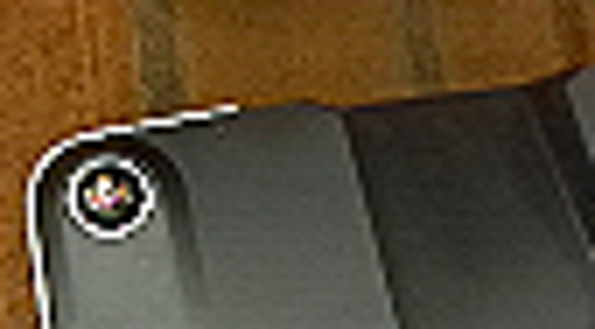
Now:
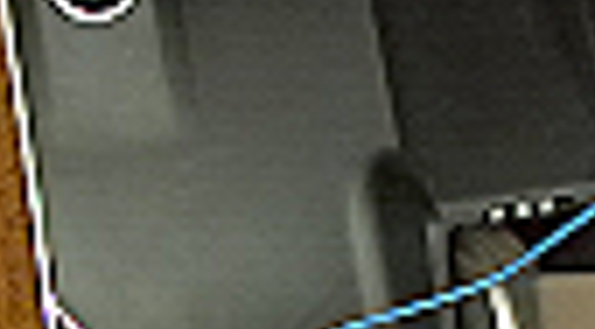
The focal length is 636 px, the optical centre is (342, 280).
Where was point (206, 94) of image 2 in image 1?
[216, 292]
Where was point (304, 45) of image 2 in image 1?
[304, 241]
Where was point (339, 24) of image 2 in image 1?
[335, 219]
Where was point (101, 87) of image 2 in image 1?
[120, 294]
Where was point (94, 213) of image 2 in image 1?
out of view
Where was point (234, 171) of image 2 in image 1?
out of view
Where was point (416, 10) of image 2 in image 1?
[405, 195]
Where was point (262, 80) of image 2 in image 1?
[267, 275]
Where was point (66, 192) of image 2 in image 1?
out of view
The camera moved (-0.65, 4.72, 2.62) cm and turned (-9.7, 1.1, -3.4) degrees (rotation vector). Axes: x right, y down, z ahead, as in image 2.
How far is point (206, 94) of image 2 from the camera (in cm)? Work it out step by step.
Same point in image 1: (216, 292)
Lens distortion: small
Without the rotation = (216, 292) rotated by (9.7, -1.1, 3.4) degrees = (204, 175)
Shift in y = 175 - 94 = 81 px
Pixels from centre = 175 - 280 = -105 px
Depth = (focal length · move down - pixels from centre · move ahead) / shift = (636 · 4.72 - (-105) · 2.62) / 81 = (3001.92 - (-275.1)) / 81 = 3277.02 / 81 = 40.5 cm
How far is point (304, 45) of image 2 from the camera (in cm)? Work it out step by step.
Same point in image 1: (304, 241)
Lens distortion: small
Without the rotation = (304, 241) rotated by (9.7, -1.1, 3.4) degrees = (296, 128)
Shift in y = 128 - 45 = 83 px
Pixels from centre = 128 - 280 = -152 px
Depth = (focal length · move down - pixels from centre · move ahead) / shift = (636 · 4.72 - (-152) · 2.62) / 83 = (3001.92 - (-398.24)) / 83 = 3400.16 / 83 = 41.0 cm
